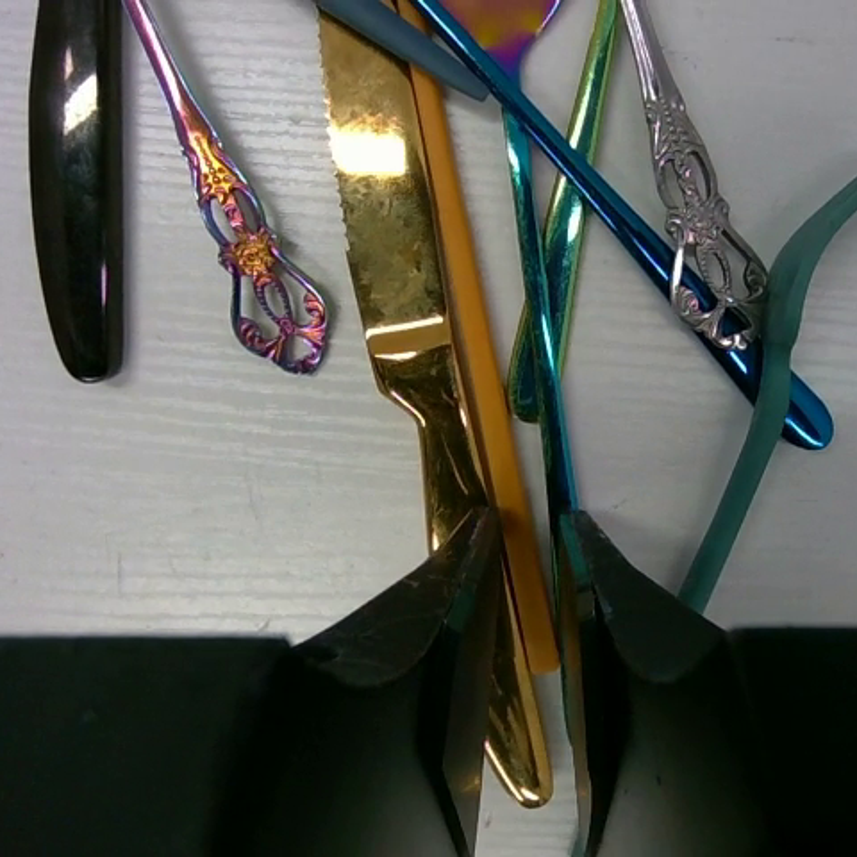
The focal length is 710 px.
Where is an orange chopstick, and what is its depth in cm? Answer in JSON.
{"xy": [470, 357], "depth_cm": 14.6}
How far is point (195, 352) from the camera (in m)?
0.152
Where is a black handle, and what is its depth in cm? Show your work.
Position in the image: (75, 177)
Edges: (31, 192), (122, 191)
Size in pixels = sqrt((122 - 31)^2 + (192 - 191)^2) = 91 px
Real size: about 1.8 cm
Depth = focal length * real size / size in pixels = 710 * 1.8 / 91 = 14.0 cm
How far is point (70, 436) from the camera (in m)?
0.155
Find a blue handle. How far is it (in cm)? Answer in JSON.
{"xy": [632, 232], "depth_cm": 14.2}
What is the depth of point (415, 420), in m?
0.149
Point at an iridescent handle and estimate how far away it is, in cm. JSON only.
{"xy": [231, 232], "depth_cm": 14.7}
